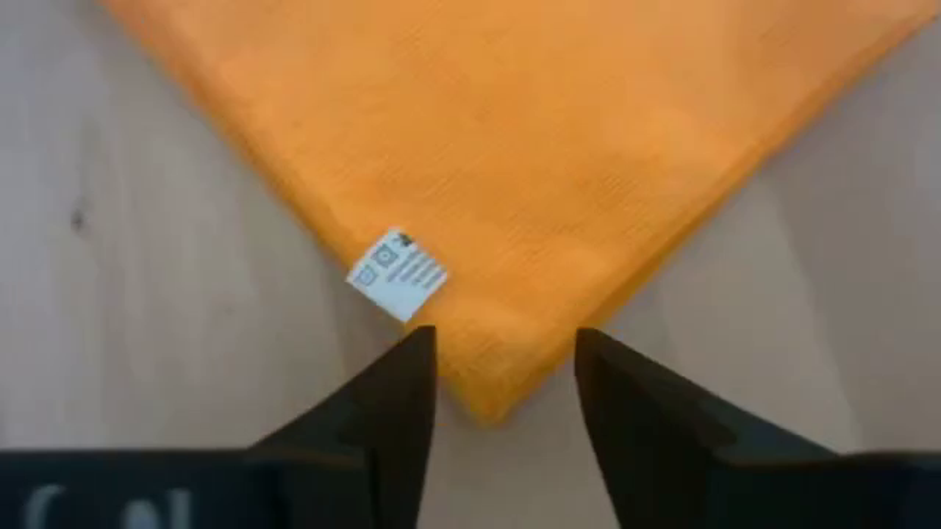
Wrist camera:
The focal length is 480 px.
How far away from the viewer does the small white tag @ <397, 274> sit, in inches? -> 5.4
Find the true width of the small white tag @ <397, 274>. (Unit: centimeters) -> 2.2
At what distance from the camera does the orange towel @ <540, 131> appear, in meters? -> 0.147
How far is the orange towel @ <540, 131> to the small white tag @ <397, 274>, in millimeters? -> 62
